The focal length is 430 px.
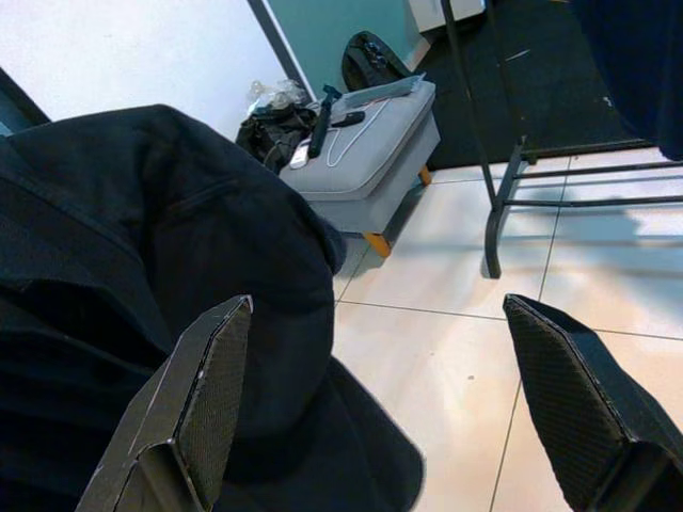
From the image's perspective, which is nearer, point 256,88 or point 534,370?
point 534,370

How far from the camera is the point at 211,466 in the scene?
0.074 m

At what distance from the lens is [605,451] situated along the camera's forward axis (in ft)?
0.230

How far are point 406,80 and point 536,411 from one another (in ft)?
4.107

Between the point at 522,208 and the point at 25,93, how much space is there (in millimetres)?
1207

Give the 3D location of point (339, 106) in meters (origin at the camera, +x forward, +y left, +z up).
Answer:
(1.298, 0.012, 0.435)

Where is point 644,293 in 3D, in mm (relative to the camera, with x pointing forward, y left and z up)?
(877, -603, -84)

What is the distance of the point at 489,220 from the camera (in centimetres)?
104.4

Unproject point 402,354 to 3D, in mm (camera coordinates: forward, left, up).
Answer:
(1014, -137, -238)

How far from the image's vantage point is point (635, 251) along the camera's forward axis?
947 millimetres

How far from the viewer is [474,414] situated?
2.807 feet

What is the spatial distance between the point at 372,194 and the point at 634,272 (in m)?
0.592

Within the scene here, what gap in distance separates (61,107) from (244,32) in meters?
0.583

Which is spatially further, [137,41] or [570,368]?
[137,41]

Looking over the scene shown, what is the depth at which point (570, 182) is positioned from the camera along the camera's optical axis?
116.9cm

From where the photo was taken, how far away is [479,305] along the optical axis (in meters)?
1.021

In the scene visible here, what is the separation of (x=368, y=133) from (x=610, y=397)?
3.583ft

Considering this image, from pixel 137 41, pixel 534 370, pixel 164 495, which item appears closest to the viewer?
pixel 164 495

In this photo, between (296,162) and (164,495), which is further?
(296,162)

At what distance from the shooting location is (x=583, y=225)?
3.459 ft

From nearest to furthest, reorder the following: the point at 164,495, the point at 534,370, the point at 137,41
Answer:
the point at 164,495 < the point at 534,370 < the point at 137,41

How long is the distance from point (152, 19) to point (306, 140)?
482 millimetres

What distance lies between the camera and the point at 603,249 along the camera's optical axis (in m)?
0.985
